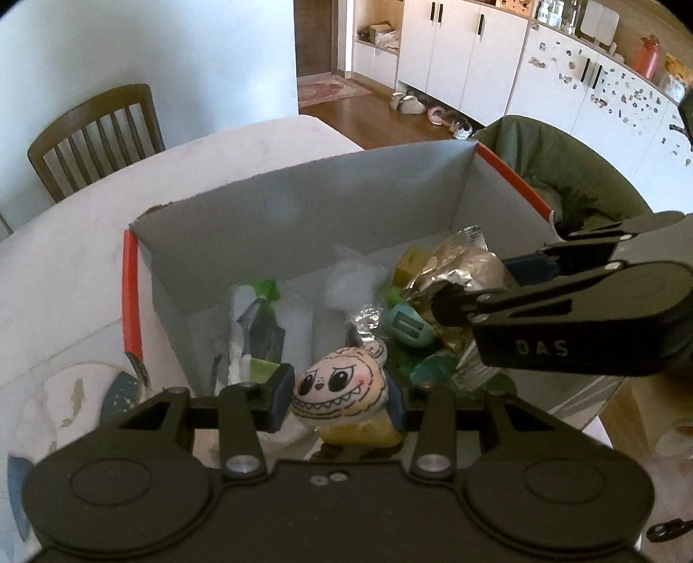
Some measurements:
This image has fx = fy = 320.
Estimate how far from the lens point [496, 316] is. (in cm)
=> about 11 cm
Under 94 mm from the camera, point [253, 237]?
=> nope
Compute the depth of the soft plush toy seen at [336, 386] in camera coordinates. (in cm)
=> about 13 cm
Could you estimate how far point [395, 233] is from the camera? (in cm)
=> about 29 cm
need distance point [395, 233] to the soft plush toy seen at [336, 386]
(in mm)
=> about 188 mm
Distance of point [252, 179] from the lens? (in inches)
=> about 8 in
